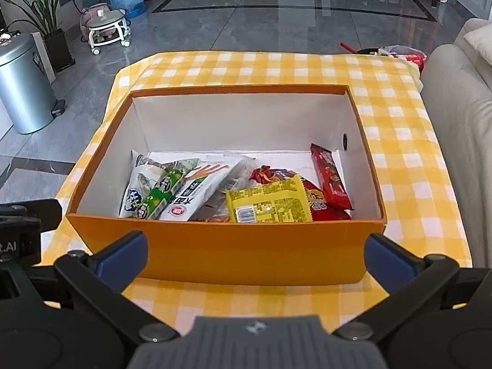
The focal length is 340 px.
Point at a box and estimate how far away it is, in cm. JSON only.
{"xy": [273, 124], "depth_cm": 46.0}
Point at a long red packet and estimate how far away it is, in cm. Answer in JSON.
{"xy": [335, 195], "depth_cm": 38.5}
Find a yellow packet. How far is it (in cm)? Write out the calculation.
Location: (280, 201)
Endpoints: (230, 216), (306, 197)
Size in pixels = sqrt((306 - 230)**2 + (216 - 197)**2) = 78 px
Physical size ~ 8.2 cm
Distance from the camera = focal length * physical size / size in pixels = 340 * 8.2 / 78 = 35.7 cm
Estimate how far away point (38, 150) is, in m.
1.178
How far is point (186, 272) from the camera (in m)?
0.331
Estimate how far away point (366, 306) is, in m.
0.317
